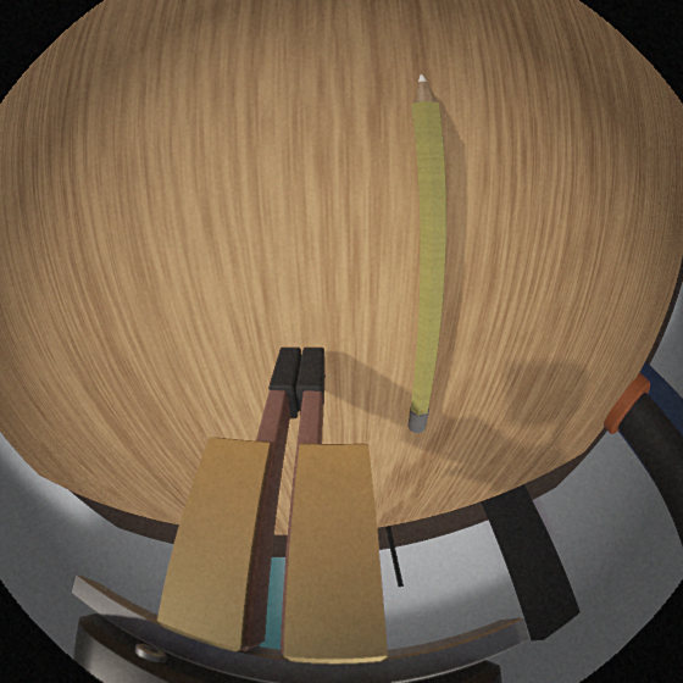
Tell me how much more distant the spot at [437, 455] is than the pencil @ [429, 246]. Roughly is fine.
Answer: 8 cm
The spot at [434, 478] is how far from the camera? Roughly is fine.
Answer: 17 cm
Does the spot at [565, 276] fall at a range of less than 3.5 cm from the camera?
Answer: No
From this vantage point, how far off is the spot at [375, 210]? Roughly is fine.
Answer: 7 cm
What is the Euclidean distance between the pencil @ [429, 246] and the spot at [434, 478]? Roughly is fine.
Answer: 17 cm
